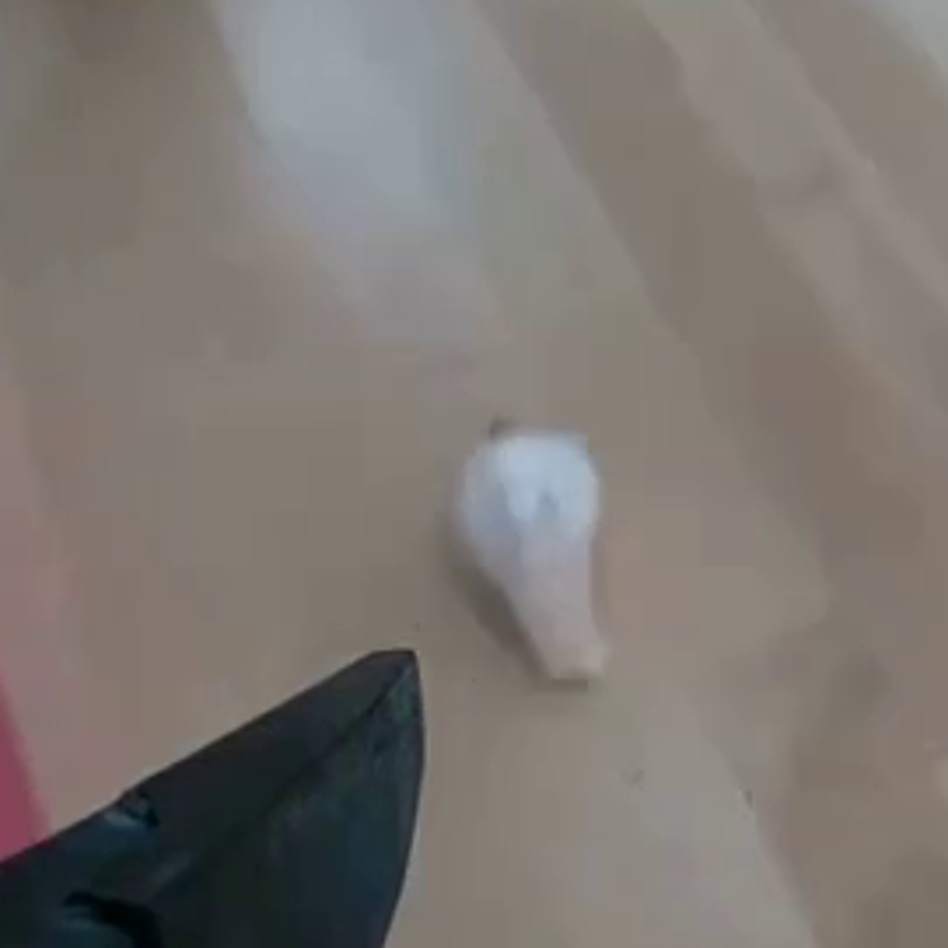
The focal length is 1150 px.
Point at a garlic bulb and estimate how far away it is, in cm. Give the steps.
Position in the image: (533, 543)
Opposite edges: (523, 427), (532, 658)
Size in pixels = sqrt((532 - 523)**2 + (658 - 427)**2) = 231 px
True size ~ 5.9 cm
Distance = focal length * true size / size in pixels = 1150 * 5.9 / 231 = 29.4 cm
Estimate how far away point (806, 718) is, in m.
0.294
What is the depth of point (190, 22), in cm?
42.4
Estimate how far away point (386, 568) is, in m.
0.313
